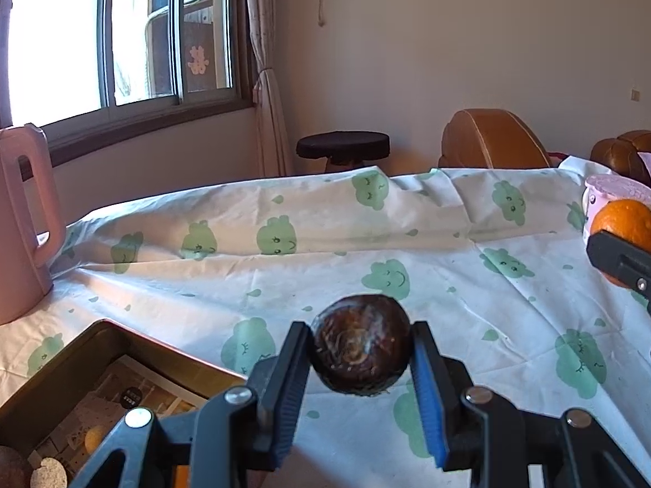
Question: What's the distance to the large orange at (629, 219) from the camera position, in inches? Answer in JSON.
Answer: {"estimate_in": 5}

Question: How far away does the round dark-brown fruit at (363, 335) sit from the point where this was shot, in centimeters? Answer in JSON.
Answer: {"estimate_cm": 11}

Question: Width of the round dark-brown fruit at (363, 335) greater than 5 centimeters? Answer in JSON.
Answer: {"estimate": false}

